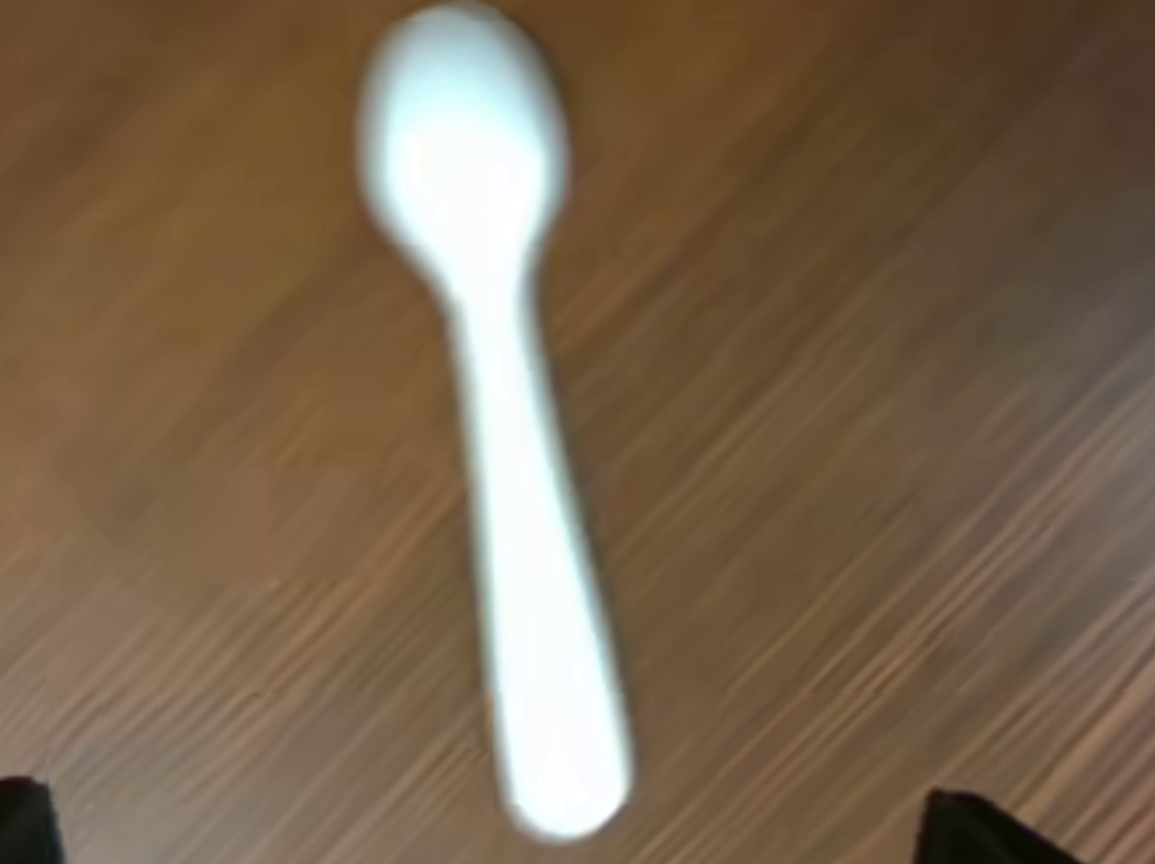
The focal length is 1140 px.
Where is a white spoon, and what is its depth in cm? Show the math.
Position in the image: (460, 99)
Edges: (448, 5), (533, 829)
Size in the image = √((533 − 448)² + (829 − 5)²) = 828 px
Actual size ≈ 15.7 cm
Depth = focal length × actual size ÷ size in the image = 1140 × 15.7 ÷ 828 = 21.6 cm
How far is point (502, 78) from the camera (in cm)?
21.2
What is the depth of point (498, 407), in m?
0.21
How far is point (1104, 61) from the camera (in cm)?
20.7
